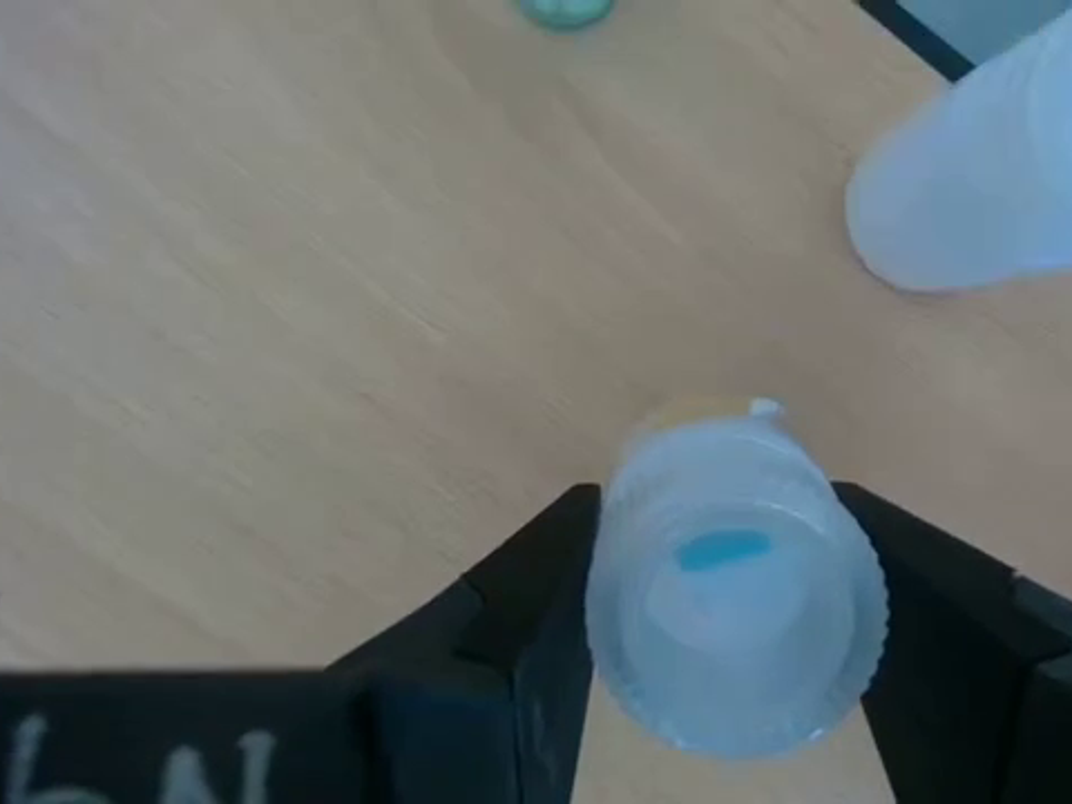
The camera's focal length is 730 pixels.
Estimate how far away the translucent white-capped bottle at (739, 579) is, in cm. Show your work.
Actual size ≈ 3.3 cm
Edges: (599, 675), (844, 508)
Size in pixels = √((844 - 599)² + (675 - 508)²) = 297 px
Depth = focal length × actual size / size in pixels = 730 × 3.3 / 297 = 8.1 cm
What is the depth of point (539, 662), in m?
0.069
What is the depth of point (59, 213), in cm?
13.1
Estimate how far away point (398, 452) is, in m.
0.139
